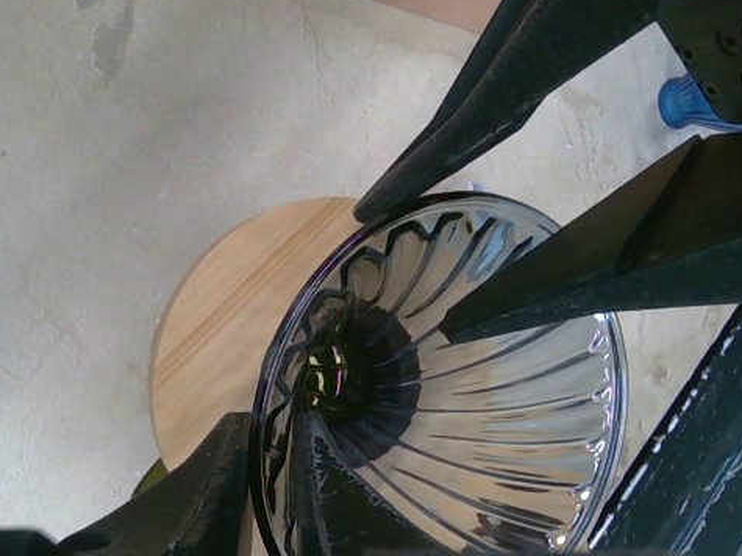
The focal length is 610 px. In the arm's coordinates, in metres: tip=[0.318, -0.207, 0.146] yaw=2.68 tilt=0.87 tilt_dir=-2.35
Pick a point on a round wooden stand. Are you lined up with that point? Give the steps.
Round wooden stand: at (213, 320)
Spot straight below the gripper: (272, 425)
Offset right in the picture ≈ -0.006 m
Offset up in the picture ≈ 0.026 m
Picture right, in the arm's axes = (cos(yaw), sin(yaw)) = (cos(2.68), sin(2.68)) = (-0.895, 0.445)
Picture up, in the arm's axes = (-sin(yaw), cos(yaw)) = (-0.445, -0.895)
Move = offset right · picture right + offset up · picture up = -0.006 · (-0.895, 0.445) + 0.026 · (-0.445, -0.895) = (-0.006, -0.026) m
Goal = tip + move = (0.318, -0.207) + (-0.006, -0.026) = (0.312, -0.233) m
Length of the move = √((-0.006)² + (-0.026)²) = 0.027 m
Lined up (within 0.02 m)? 0.027 ≥ 0.02, so no
